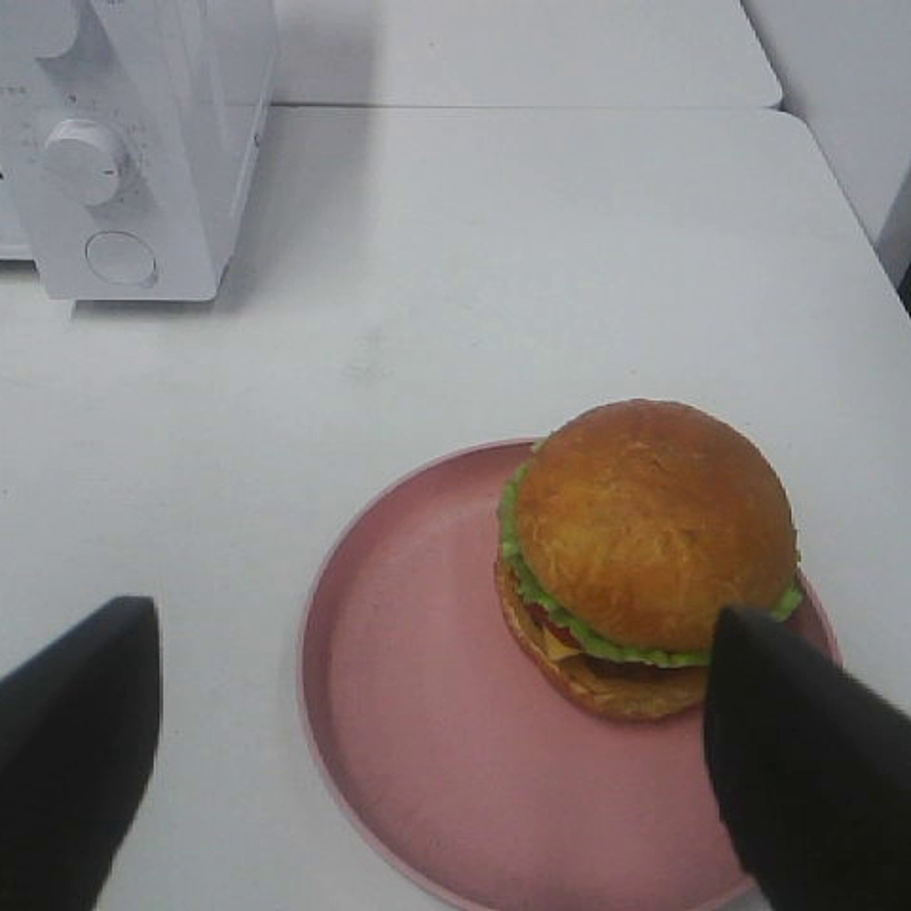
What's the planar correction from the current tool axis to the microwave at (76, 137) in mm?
left 159 millimetres, then up 38 millimetres
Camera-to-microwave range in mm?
435 millimetres
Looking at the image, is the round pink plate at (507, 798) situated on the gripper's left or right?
right
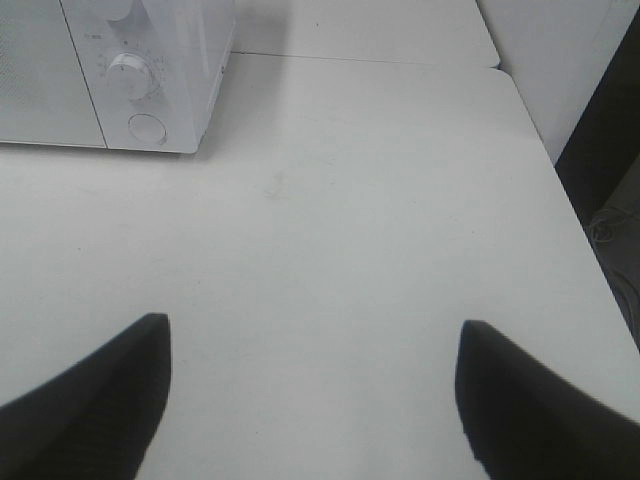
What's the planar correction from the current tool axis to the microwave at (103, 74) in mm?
left 190 millimetres, then up 34 millimetres
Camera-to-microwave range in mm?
460 millimetres
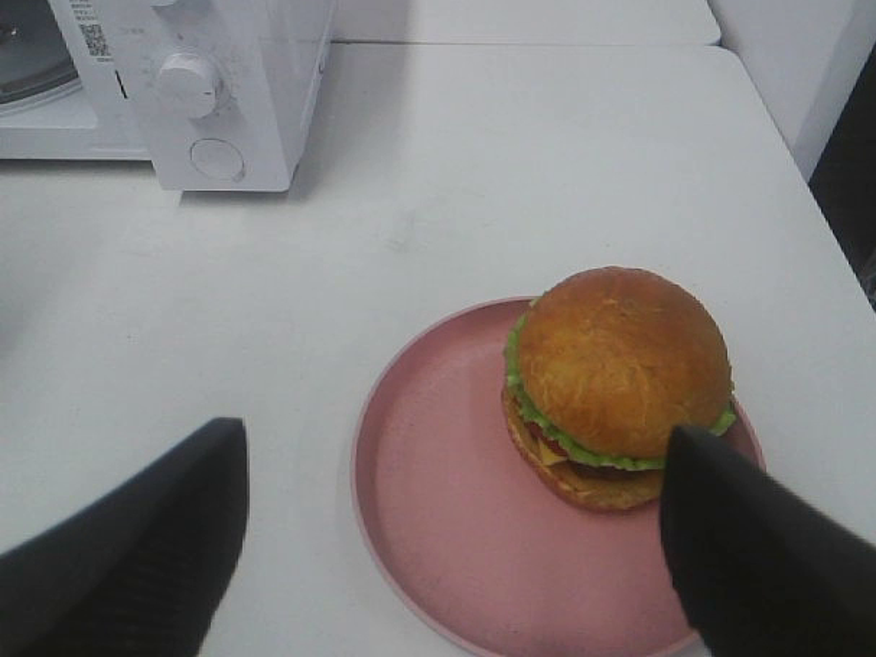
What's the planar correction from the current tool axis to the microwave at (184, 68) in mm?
left 159 millimetres, then up 38 millimetres
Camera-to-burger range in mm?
321 millimetres
